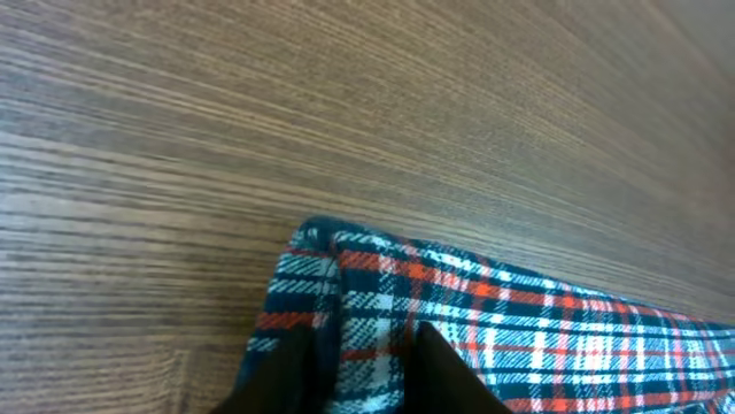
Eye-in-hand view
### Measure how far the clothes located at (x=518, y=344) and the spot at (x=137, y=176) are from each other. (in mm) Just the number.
141

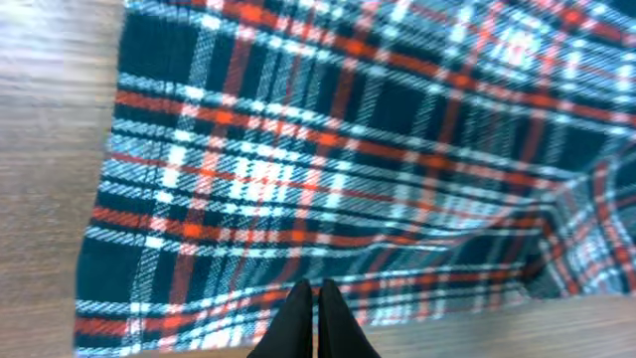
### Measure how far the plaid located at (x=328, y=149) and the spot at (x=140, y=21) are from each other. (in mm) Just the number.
74

